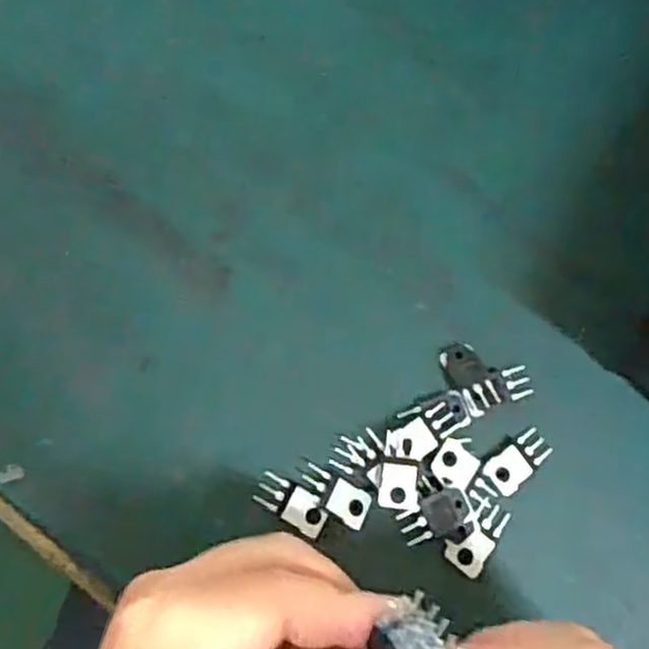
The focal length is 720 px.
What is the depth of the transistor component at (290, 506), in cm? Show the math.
Edges: (259, 481), (326, 525)
Real span ~ 3.3 cm
Apparent span = sqrt((326 - 259)**2 + (525 - 481)**2) = 80 px
Depth = focal length * real span / apparent span = 720 * 3.3 / 80 = 29.7 cm
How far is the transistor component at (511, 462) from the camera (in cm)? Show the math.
Edges: (489, 487), (540, 435)
Real span ~ 3.2 cm
Apparent span = sqrt((540 - 489)**2 + (487 - 435)**2) = 73 px
Depth = focal length * real span / apparent span = 720 * 3.2 / 73 = 31.6 cm
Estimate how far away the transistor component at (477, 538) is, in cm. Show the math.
Edges: (496, 505), (456, 569)
Real span ~ 3.1 cm
Apparent span = sqrt((496 - 456)**2 + (569 - 505)**2) = 75 px
Depth = focal length * real span / apparent span = 720 * 3.1 / 75 = 29.8 cm
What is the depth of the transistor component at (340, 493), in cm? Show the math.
Edges: (309, 467), (370, 508)
Real span ~ 3.1 cm
Apparent span = sqrt((370 - 309)**2 + (508 - 467)**2) = 73 px
Depth = focal length * real span / apparent span = 720 * 3.1 / 73 = 30.6 cm
